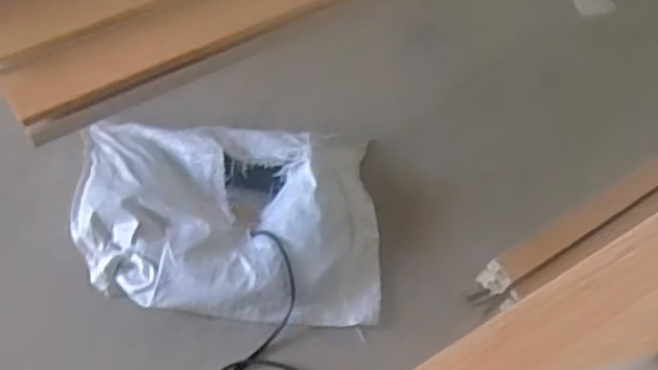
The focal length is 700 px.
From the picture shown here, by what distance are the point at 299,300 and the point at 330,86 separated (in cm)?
54.8

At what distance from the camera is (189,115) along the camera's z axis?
158.8 cm

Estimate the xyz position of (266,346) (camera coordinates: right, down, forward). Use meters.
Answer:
(-0.117, 0.303, 1.320)

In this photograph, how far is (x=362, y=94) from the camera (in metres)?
1.66

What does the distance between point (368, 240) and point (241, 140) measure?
1.101ft

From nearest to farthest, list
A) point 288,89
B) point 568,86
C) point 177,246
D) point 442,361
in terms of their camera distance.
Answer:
point 442,361 → point 177,246 → point 288,89 → point 568,86

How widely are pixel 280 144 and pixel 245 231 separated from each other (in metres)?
0.20

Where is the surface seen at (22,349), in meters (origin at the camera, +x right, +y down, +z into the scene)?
(-0.564, 0.303, 1.291)

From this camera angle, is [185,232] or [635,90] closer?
[185,232]

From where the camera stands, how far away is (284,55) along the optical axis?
161.1 centimetres

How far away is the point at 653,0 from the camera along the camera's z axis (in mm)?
1772

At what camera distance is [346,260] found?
4.595 feet

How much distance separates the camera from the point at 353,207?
1.44 metres

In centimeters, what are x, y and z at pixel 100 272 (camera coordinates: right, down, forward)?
(-43.7, 16.7, 134.3)

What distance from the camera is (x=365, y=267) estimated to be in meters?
1.41

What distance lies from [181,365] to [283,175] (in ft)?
1.39

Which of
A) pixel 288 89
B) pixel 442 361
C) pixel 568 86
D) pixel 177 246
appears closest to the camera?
pixel 442 361

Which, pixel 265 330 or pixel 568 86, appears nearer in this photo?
pixel 265 330

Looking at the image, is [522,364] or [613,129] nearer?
[522,364]

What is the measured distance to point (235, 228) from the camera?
4.546 feet

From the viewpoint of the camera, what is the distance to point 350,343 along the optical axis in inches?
53.72

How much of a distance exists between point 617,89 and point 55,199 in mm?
1362

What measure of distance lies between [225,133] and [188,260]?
11.70 inches
